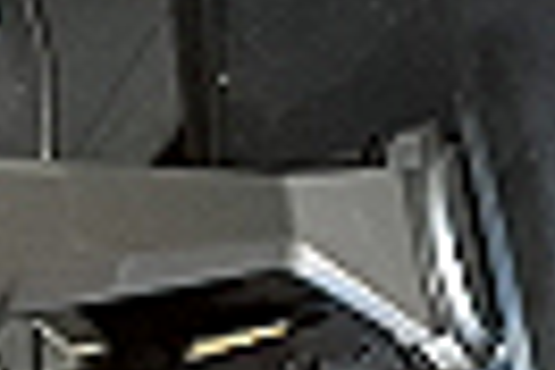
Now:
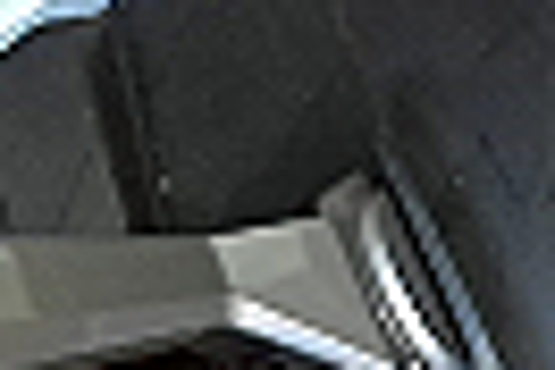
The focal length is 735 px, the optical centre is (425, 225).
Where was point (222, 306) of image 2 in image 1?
[285, 250]
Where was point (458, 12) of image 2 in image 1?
out of view
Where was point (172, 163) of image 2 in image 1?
[237, 59]
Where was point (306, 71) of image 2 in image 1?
out of view
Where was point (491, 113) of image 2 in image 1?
out of view
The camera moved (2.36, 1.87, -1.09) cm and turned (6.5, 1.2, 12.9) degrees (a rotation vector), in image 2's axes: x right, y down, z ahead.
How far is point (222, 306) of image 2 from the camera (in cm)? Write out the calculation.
Same point in image 1: (285, 250)
Lens distortion: small
Corrected for the turn = (285, 250) rotated by (-6.5, -1.2, -12.9) degrees = (286, 367)
Shift in x = 286 − 222 = 64 px
Pixels from centre = 286 − 425 = -139 px
Depth = (focal length × move right − pixels from centre × move ahead) / shift = (735 × 2.36 − (-139) × (-1.09)) / 64 = (1734.6 − 151.51) / 64 = 1583.09 / 64 = 24.7 cm
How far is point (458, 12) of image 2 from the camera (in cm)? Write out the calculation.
Same point in image 1: out of view, so can't triangulate
Depth ≈ 42.9 cm
